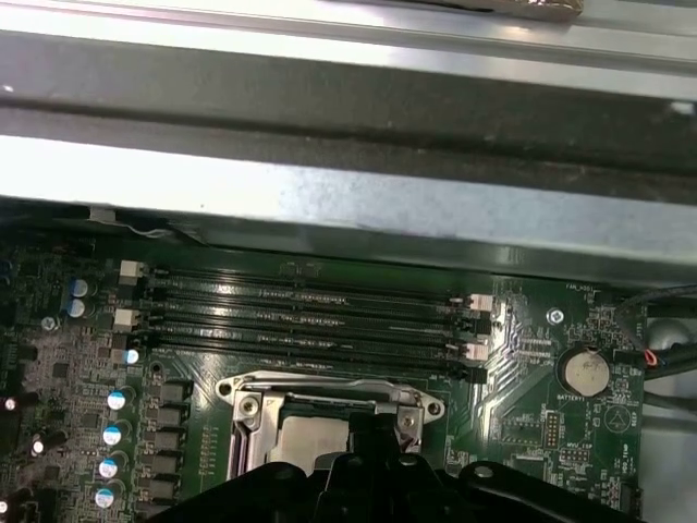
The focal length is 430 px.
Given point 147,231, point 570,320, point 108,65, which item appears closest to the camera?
point 108,65

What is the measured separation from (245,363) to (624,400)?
0.173 metres

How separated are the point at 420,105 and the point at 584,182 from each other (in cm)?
2.1

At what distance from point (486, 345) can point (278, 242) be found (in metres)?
0.102

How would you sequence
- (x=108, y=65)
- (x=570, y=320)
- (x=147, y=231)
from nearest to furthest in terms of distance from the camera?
1. (x=108, y=65)
2. (x=147, y=231)
3. (x=570, y=320)

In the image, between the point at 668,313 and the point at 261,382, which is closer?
the point at 261,382

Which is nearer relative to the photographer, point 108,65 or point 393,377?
point 108,65

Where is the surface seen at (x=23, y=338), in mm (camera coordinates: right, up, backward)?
(-145, -32, -192)

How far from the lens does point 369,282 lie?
0.641 ft

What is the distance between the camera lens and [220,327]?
0.633 feet

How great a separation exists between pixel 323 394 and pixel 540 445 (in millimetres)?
101

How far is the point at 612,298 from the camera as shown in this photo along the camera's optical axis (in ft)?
0.650

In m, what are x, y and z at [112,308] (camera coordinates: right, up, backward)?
(-0.105, -0.019, -0.194)

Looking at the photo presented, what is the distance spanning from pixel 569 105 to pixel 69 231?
207 millimetres

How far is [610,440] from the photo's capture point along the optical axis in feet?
0.638

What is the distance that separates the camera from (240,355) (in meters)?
0.193

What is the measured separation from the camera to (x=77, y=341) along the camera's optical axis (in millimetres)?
193

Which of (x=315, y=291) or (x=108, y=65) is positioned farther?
(x=315, y=291)

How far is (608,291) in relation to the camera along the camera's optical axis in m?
0.198

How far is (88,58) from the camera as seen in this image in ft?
0.156

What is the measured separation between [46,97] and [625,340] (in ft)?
0.743

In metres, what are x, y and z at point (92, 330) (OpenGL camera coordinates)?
(-0.114, -0.029, -0.192)

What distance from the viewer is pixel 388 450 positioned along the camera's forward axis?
124mm
